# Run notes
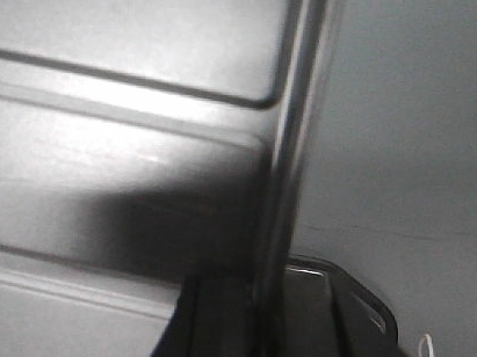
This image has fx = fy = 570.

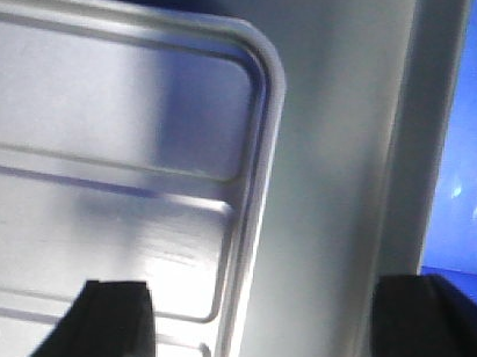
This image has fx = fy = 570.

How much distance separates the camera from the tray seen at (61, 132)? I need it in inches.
6.4 inches.
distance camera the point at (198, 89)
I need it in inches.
6.2 inches.
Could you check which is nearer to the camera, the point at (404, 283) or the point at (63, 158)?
The point at (404, 283).
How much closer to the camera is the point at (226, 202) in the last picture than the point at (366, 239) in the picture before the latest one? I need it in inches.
29.9 inches.
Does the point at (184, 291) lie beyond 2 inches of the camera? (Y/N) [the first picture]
Y.
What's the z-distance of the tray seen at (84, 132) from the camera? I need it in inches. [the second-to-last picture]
4.8 inches.
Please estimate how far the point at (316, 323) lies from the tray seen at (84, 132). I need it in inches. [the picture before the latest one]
2.5 inches.
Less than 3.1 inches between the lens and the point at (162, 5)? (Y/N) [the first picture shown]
N.
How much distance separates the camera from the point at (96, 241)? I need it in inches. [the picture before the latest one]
5.1 inches.
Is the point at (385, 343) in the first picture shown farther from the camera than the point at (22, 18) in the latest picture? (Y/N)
N.
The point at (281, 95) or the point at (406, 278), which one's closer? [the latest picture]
The point at (406, 278).
